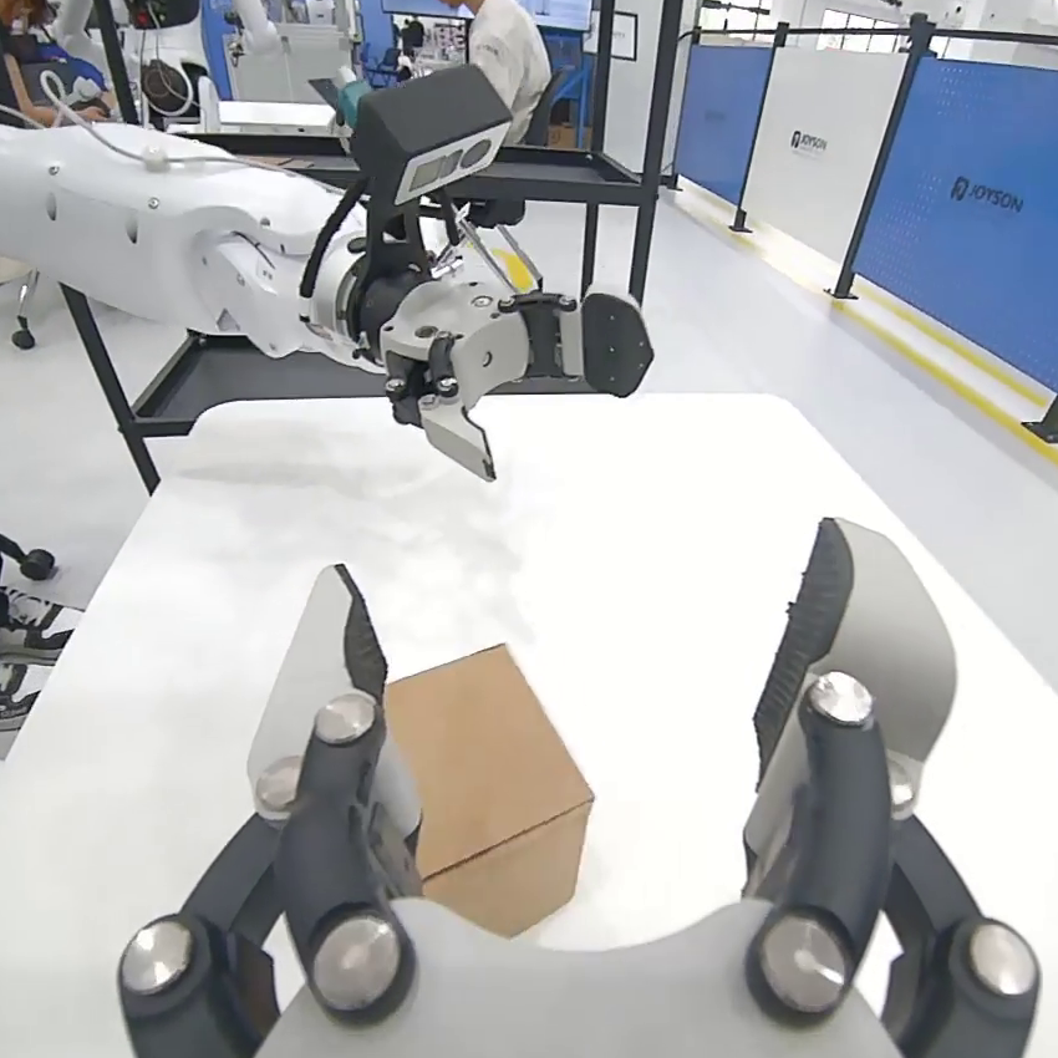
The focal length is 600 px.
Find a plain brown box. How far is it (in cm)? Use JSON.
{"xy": [505, 802], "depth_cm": 20.0}
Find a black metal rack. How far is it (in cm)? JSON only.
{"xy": [207, 374], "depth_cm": 99.1}
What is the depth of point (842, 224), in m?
2.785
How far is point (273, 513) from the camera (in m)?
0.437
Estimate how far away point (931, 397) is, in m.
2.059
